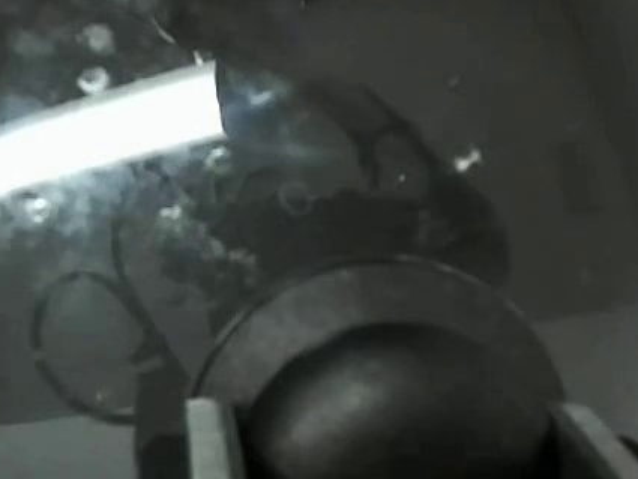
Of point (5, 30) and point (401, 409), the one with the larger depth is point (5, 30).
Of point (302, 472) and point (437, 72), the one with the larger depth is point (437, 72).
In this image, the depth of point (129, 3) is roughly 198 mm.
Measured from the camera, point (252, 105) is 200 mm away.
